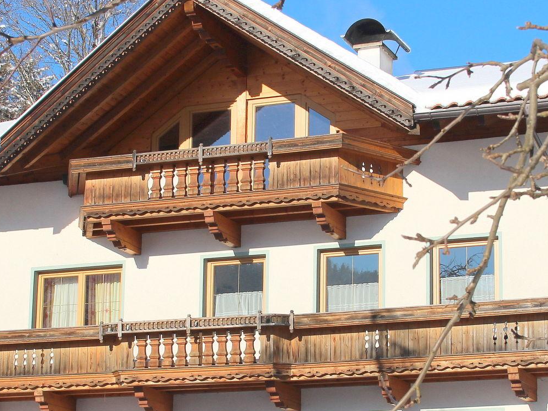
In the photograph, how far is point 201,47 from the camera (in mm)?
25981

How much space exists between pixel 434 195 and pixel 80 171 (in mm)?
6685

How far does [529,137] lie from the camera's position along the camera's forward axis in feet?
18.1

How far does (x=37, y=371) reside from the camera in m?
25.4

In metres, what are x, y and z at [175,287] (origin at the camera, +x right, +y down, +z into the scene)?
(-1.90, 1.58, 26.10)

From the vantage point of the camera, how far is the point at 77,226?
2708cm

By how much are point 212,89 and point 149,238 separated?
10.3 ft

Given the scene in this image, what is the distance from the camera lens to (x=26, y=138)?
26132 mm

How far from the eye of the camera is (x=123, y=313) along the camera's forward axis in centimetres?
2631

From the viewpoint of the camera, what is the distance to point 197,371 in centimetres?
2382

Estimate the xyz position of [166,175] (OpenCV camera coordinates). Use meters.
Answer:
(-1.98, -0.56, 25.29)

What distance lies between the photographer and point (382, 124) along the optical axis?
2494cm

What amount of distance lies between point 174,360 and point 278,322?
2.08 m

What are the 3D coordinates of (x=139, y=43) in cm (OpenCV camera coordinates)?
(-249, -300, 2541)

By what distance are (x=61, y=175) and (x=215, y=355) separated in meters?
5.76

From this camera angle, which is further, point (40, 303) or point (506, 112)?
point (40, 303)

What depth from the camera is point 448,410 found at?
23.6 metres

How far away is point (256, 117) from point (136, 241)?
3342mm

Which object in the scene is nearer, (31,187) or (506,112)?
(506,112)

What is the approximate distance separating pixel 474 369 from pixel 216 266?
19.4 ft
